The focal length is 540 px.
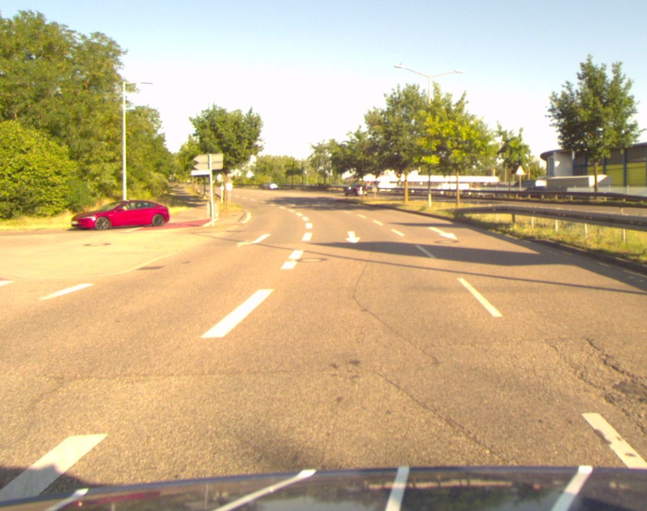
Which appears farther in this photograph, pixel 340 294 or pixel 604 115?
pixel 604 115

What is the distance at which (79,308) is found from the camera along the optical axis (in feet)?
30.2

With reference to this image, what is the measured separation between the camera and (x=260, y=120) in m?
41.0

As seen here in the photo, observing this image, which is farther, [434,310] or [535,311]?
[434,310]

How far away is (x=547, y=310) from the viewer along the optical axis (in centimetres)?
715

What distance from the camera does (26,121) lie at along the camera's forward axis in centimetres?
3792

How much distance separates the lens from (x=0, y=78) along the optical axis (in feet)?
127

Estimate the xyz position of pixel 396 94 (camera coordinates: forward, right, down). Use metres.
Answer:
(43.21, 6.27, -13.39)

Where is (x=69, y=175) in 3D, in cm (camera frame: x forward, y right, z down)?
(3557, -1520, -508)

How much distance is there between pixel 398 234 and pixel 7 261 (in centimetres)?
1166

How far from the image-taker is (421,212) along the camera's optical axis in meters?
30.9

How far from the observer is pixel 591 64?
107 feet

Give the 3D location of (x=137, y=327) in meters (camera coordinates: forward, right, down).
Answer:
(7.74, -2.37, 0.91)

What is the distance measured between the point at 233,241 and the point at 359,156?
119 feet

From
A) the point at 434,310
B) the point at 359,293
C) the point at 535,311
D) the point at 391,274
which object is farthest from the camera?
the point at 391,274

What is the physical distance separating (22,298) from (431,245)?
10.1 meters

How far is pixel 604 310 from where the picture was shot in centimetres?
686

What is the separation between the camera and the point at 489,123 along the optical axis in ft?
106

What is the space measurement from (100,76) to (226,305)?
40.1 m

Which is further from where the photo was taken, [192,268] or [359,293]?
[192,268]

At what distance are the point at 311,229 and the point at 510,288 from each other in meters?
15.5

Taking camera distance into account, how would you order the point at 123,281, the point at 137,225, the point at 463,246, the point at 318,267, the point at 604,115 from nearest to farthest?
the point at 123,281 → the point at 318,267 → the point at 463,246 → the point at 137,225 → the point at 604,115

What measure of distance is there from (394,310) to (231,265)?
6473 mm
